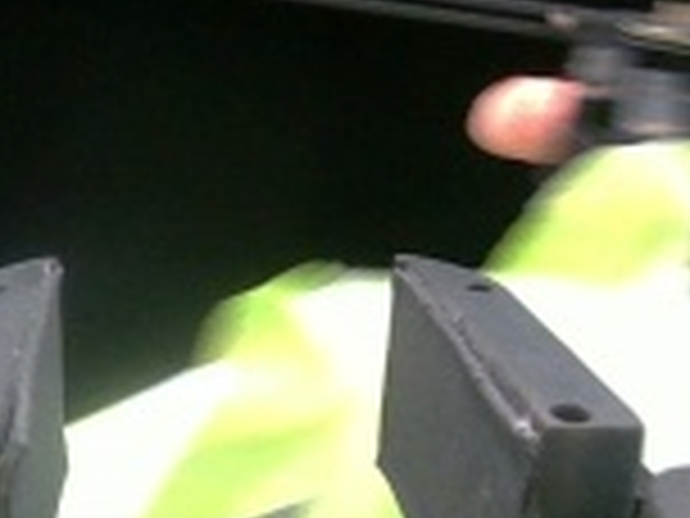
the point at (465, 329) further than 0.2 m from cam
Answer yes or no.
No
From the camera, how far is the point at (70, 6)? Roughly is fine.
~1.3 m
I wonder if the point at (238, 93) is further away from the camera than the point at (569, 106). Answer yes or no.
Yes
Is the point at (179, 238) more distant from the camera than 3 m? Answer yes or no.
No
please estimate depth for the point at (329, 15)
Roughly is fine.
~1.2 m
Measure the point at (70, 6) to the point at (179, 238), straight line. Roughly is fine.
~0.3 m
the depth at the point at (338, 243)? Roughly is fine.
~1.3 m
